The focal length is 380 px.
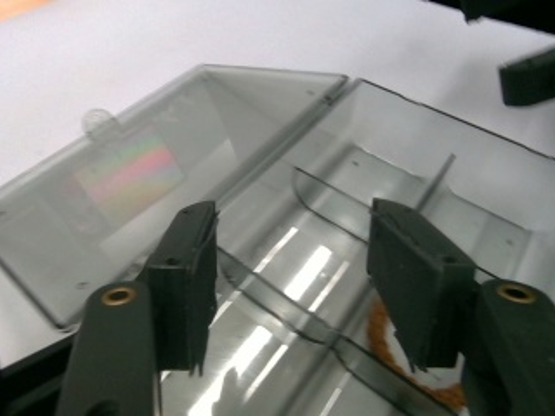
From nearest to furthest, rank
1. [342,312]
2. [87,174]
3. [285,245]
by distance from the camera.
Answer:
1. [342,312]
2. [285,245]
3. [87,174]

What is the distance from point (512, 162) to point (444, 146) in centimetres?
3.1

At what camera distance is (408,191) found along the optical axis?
215 mm

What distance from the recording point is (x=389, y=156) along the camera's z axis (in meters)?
0.227

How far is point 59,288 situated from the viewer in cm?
16.6

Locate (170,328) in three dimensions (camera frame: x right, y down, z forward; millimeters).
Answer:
(-21, 23, 71)

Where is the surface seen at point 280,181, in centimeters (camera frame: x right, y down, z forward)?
(0.1, -1.3, 18.7)

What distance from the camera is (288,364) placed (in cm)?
15.2

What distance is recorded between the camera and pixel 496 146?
0.182m

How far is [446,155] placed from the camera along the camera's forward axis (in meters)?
0.203

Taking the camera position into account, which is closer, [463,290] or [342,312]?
[463,290]

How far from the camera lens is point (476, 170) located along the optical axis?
0.198 meters

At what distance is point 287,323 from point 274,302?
0.034 feet

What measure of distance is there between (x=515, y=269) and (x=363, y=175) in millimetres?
88

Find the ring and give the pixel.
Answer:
(380, 344)

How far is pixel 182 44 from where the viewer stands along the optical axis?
0.301 metres

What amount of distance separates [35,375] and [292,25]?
0.332 meters

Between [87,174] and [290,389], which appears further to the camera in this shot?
[87,174]
